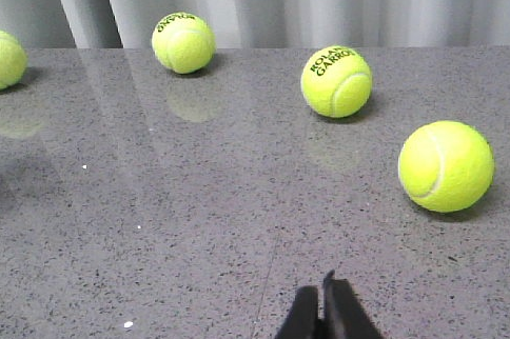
- Verify: width of the tennis ball near 446,160 > 0.1 m? Return a boolean.
- false
- Please report the distance between the lens and the tennis ball near 446,160. Report lengths in m.
- Roughly 0.351 m from the viewpoint.
